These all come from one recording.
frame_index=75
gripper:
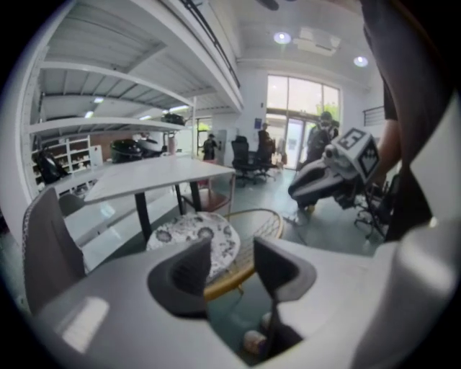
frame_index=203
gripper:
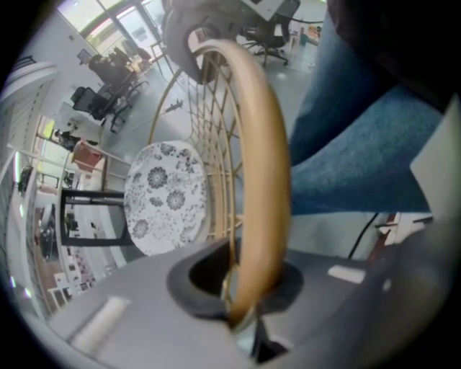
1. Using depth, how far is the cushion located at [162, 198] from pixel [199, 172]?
184 millimeters
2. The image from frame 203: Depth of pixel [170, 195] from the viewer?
353 millimeters
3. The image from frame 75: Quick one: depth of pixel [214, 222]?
586 millimeters
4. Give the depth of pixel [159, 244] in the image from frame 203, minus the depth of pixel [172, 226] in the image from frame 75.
-231 millimeters
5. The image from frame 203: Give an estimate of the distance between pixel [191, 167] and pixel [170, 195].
127 millimeters
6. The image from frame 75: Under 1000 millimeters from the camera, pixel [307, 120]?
No
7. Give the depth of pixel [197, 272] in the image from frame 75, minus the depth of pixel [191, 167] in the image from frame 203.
-266 millimeters
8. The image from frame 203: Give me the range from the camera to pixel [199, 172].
324 millimeters
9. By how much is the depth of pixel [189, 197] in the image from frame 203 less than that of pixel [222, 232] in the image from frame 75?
199 millimeters
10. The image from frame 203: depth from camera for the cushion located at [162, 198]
359 millimeters
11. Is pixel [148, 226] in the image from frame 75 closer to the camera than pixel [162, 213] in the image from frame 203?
No
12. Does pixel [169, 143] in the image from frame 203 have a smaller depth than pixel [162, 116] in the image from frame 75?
Yes
